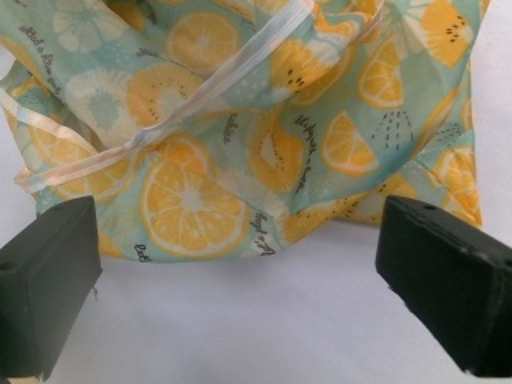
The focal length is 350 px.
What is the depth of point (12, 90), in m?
0.195
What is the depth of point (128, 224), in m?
0.170
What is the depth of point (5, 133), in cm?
24.9
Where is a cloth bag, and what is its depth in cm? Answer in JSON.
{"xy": [205, 136], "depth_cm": 16.4}
